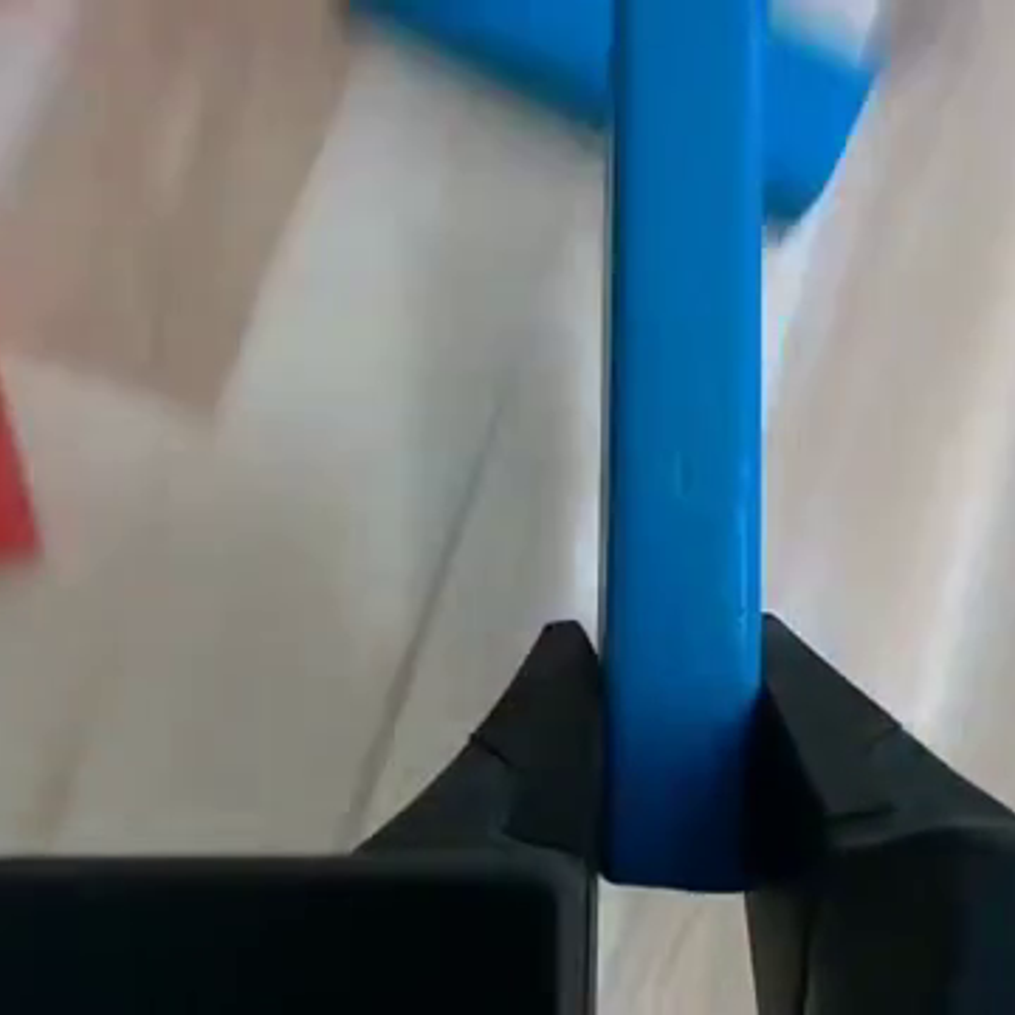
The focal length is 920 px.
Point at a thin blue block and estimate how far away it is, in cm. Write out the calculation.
Pixel: (683, 390)
Opposite edges: (606, 443), (759, 445)
Apparent size = sqrt((759 - 606)^2 + (445 - 443)^2) = 153 px
True size: about 1.5 cm
Distance from the camera = focal length * true size / apparent size = 920 * 1.5 / 153 = 9.0 cm
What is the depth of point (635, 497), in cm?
8.9
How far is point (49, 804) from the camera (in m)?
0.135
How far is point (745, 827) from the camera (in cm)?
7.8
